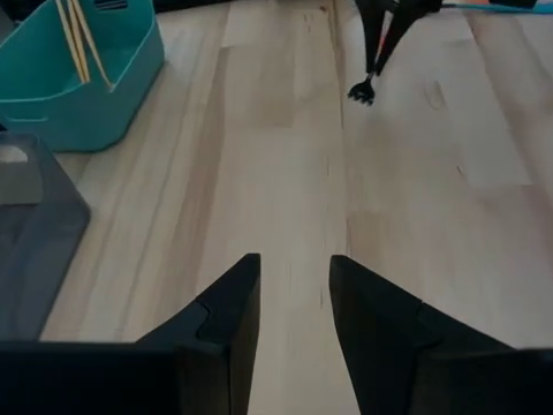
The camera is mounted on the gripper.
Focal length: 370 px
### Find which of the tines at pixel (364, 89) and the surface at (411, 310) lies farther from the camera.
the tines at pixel (364, 89)

### The surface at (512, 19) — depth?
393 mm

### I'd like the distance from the camera to the surface at (55, 287).
285 mm

### How far is the surface at (507, 327) from where the picture was taken?
220 mm

### Calculate the distance from the surface at (411, 310) to the tines at pixel (364, 89).
304 mm

### What distance is the surface at (286, 96) from the camera at?
380 mm

